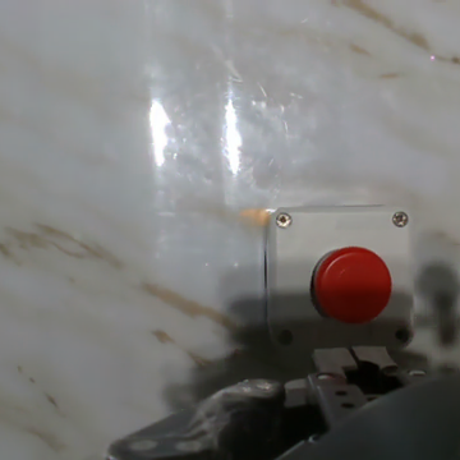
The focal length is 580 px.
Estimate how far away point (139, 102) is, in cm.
35.1
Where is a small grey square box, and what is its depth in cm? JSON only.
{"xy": [309, 230], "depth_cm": 28.8}
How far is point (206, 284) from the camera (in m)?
0.356
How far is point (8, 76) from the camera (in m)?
0.348
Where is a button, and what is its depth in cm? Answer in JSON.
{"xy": [352, 283], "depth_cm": 26.3}
